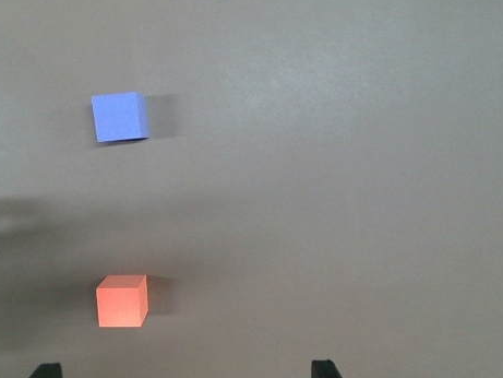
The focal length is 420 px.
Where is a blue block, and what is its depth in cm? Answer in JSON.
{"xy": [121, 111], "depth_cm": 56.3}
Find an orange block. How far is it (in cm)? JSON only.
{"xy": [121, 294], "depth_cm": 60.9}
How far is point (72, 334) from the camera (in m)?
0.69
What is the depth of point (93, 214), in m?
0.65
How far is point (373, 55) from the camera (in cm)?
59.0
